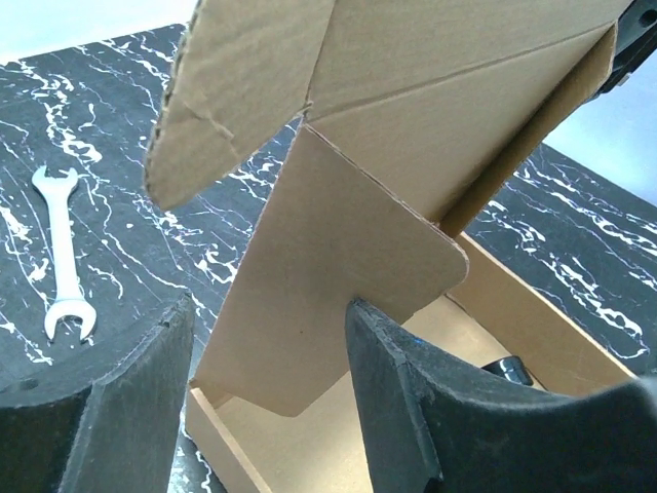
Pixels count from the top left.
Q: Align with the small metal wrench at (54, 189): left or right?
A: Left
